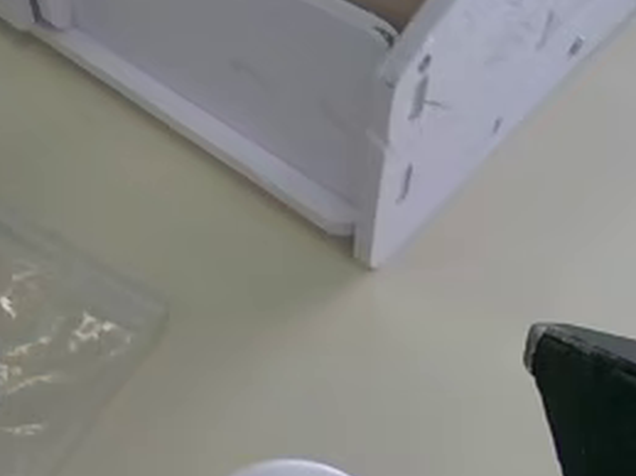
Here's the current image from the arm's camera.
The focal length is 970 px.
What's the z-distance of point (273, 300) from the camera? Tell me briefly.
Along the camera's viewing axis, point (273, 300) is 23.4 cm out.
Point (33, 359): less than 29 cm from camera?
Yes.
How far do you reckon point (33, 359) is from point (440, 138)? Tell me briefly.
Measured in 3D, the distance from point (33, 359) to point (440, 138) is 10.7 cm.
